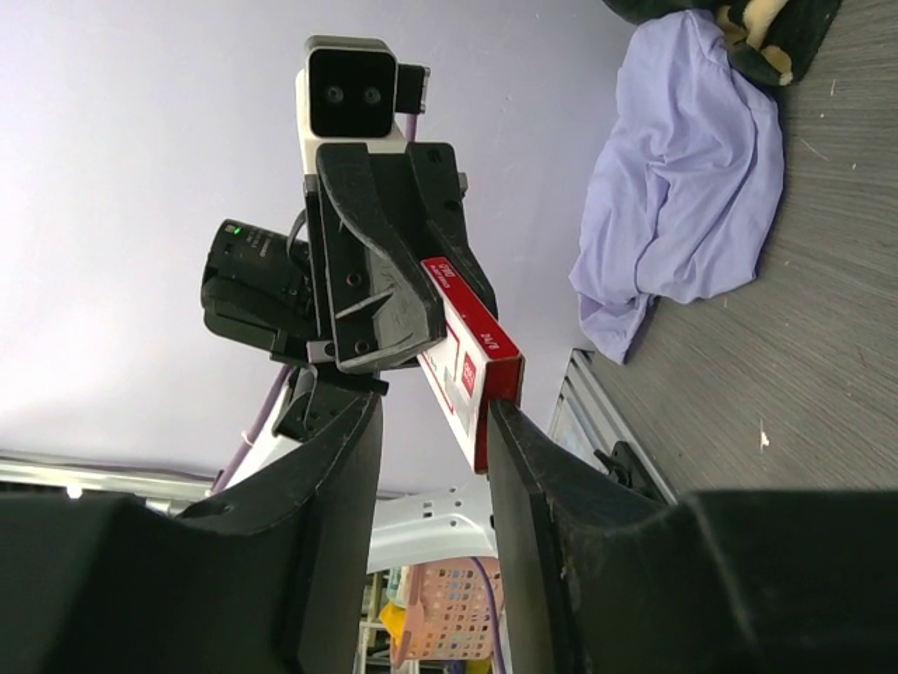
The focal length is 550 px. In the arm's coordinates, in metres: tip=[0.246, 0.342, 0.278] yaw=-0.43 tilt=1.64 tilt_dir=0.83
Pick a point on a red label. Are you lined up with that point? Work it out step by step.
Red label: at (469, 372)
Going straight down, the gripper lands: right of the picture
Offset right in the picture ~ 0.008 m (measured in the arm's xy plane; from this camera angle, the point appears left of the landing spot)
Offset up in the picture ~ 0.008 m
Picture right, in the arm's axes = (cos(yaw), sin(yaw)) = (cos(-0.43), sin(-0.43)) = (0.909, -0.417)
Picture up, in the arm's axes = (-sin(yaw), cos(yaw)) = (0.417, 0.909)
Move = offset right * picture right + offset up * picture up = 0.008 * (0.909, -0.417) + 0.008 * (0.417, 0.909) = (0.011, 0.004) m
New position = tip + move = (0.246, 0.342) + (0.011, 0.004) = (0.257, 0.346) m
Length of the move = sqrt(0.011**2 + 0.004**2) = 0.012 m
Lined up (within 0.02 m)? 0.012 < 0.02, so yes
